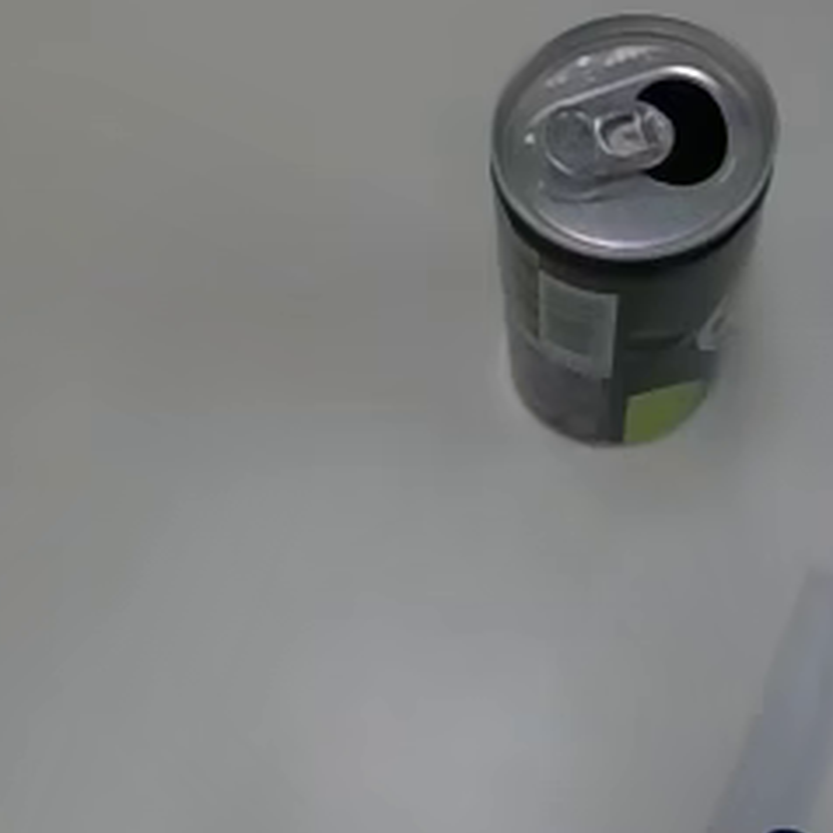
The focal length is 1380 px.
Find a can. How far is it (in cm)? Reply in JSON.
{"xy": [628, 197], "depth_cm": 25.2}
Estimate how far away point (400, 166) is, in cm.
37.6
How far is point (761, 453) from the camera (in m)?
0.332
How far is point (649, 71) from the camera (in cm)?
25.8
